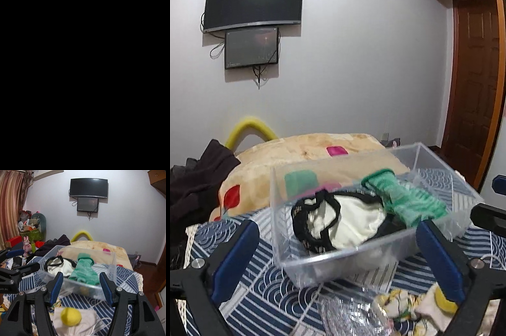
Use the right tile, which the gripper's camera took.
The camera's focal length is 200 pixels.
[request] What distance separates the spot at pixel <446, 120> from the camera? Roughly is fine. Tell me briefly.
[reply] Maybe 2.1 metres.
[request] Quick one: the spot at pixel <240, 185> nearer the lens than the spot at pixel <239, 44>? (yes/no)
[reply] yes
[request] What's the range from the camera to the spot at pixel <249, 293>? Roughly is fine. Answer in a sentence.
[reply] That's 0.2 metres.
[request] Depth-wise, the spot at pixel <470, 102> or the spot at pixel <447, 123>: which comes first? Answer in a sentence.
[reply] The spot at pixel <470, 102> is nearer.
